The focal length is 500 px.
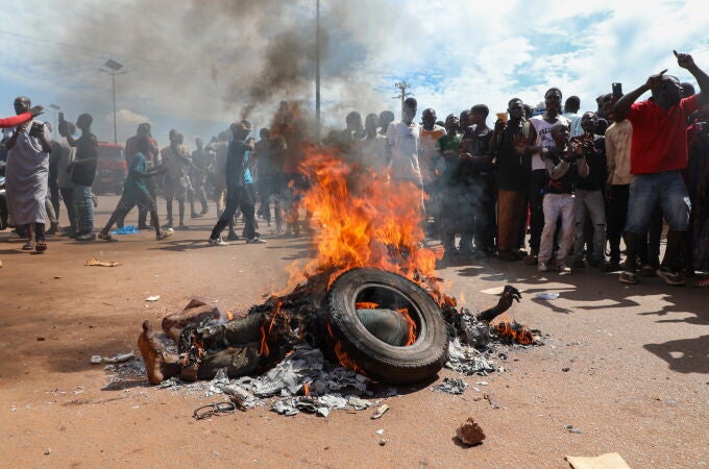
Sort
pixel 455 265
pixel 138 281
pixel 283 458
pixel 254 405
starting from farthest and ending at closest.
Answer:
pixel 455 265
pixel 138 281
pixel 254 405
pixel 283 458

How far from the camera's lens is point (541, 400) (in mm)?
3336

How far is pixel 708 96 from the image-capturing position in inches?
239

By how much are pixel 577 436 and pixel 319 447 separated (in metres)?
1.47

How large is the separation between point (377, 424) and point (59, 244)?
389 inches

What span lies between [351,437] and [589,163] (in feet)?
20.6

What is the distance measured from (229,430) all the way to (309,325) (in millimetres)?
1222

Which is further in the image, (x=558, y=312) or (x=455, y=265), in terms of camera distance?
(x=455, y=265)

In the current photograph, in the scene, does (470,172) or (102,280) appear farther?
(470,172)

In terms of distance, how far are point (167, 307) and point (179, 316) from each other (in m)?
1.26

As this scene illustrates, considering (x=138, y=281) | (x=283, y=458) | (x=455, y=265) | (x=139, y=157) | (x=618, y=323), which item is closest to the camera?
(x=283, y=458)

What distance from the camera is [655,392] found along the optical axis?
3404 mm

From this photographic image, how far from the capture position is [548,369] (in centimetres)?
392

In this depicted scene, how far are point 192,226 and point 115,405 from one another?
12.1 meters

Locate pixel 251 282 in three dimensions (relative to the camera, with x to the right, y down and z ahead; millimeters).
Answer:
(-1450, 684, 7000)

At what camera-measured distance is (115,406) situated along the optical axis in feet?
10.6

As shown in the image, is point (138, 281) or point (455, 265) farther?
point (455, 265)

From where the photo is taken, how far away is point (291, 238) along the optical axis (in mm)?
11992

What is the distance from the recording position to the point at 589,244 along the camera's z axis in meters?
8.16

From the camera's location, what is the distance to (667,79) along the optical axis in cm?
626

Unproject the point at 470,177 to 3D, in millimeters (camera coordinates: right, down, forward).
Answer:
(2073, -1013, 8844)

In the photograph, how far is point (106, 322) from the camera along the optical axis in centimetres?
524

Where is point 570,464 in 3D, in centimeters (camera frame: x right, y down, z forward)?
(112, 119, 256)
